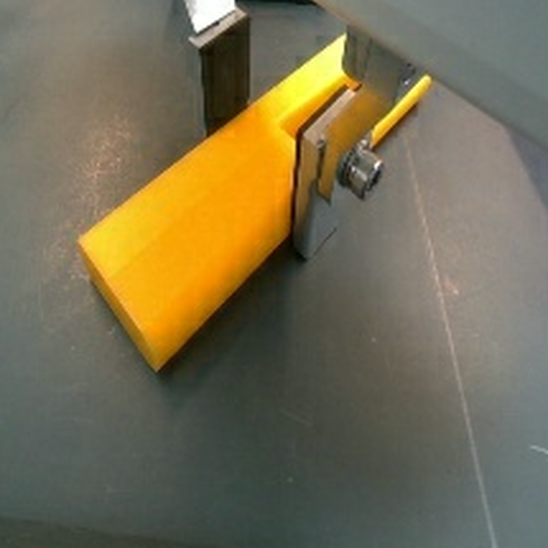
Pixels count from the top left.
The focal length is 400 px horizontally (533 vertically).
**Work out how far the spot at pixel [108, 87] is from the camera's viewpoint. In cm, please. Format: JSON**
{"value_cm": 17.3}

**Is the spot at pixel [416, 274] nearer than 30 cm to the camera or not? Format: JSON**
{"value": true}

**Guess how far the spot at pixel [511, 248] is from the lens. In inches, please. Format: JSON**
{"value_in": 5.9}

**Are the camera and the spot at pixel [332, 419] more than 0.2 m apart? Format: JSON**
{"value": false}

